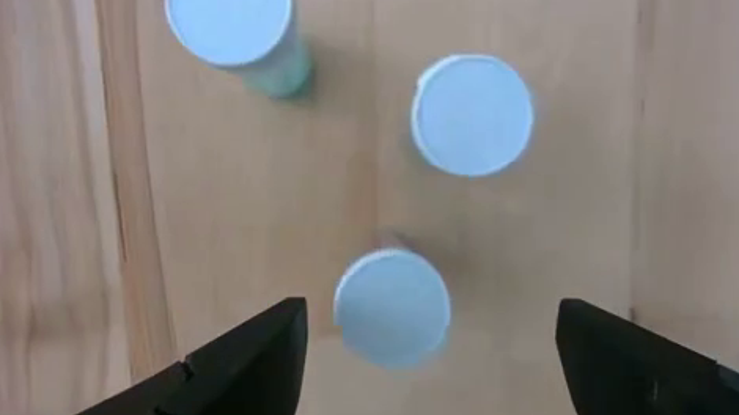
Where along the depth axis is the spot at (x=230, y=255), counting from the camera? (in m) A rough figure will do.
Estimated at 0.18 m.
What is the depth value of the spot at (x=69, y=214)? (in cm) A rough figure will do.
Estimated at 18 cm.
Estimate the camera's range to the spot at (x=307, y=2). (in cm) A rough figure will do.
17 cm.
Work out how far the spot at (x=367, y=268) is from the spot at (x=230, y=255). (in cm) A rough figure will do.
I get 8 cm.
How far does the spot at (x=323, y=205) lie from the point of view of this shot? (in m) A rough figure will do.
0.18 m.
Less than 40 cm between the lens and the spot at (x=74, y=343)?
yes
